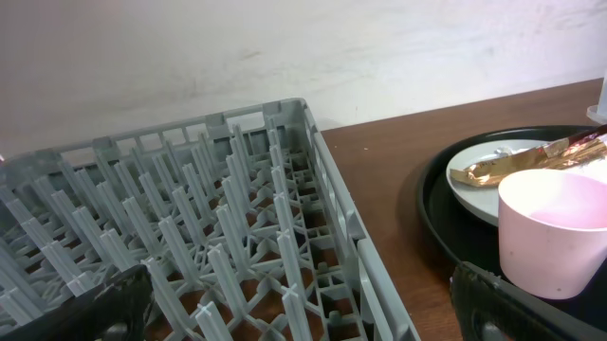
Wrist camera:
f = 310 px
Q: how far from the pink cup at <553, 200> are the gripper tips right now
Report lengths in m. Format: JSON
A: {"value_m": 0.259}
